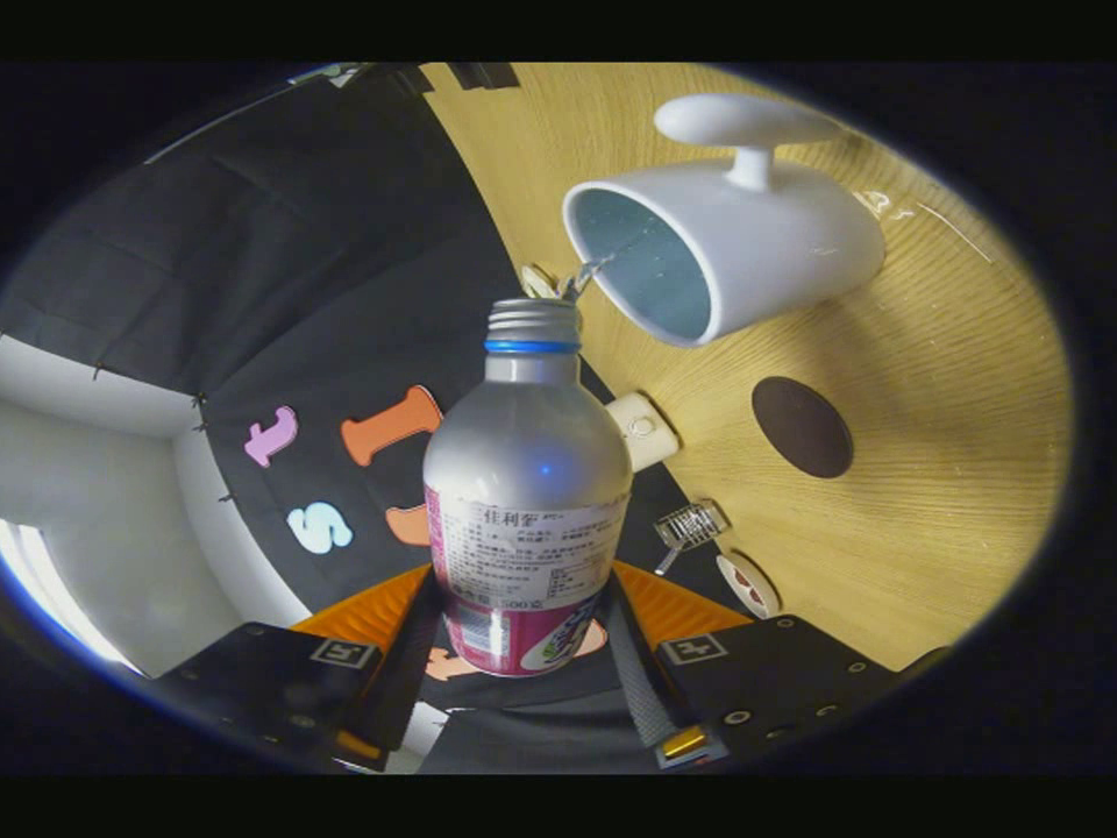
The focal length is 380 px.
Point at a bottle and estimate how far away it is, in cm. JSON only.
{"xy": [526, 452], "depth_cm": 9.1}
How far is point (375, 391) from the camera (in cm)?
92.2
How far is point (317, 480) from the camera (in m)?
0.943
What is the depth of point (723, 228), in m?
0.075
